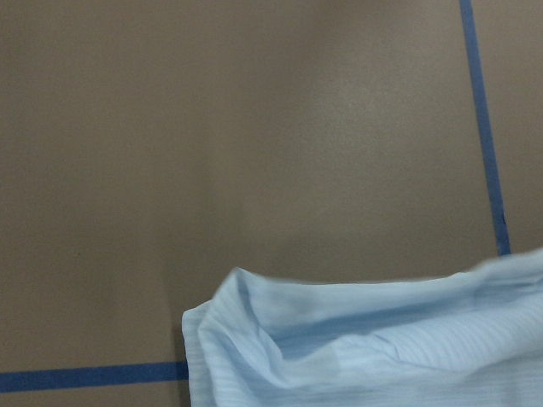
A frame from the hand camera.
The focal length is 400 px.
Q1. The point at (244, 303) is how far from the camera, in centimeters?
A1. 21.1 cm

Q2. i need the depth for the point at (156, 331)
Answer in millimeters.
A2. 217 mm

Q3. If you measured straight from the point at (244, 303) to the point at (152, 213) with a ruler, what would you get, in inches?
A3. 3.0 in

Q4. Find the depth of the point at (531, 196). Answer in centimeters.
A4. 27.1 cm

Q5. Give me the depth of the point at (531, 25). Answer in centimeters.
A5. 30.2 cm

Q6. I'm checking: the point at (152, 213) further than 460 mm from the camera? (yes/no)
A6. no

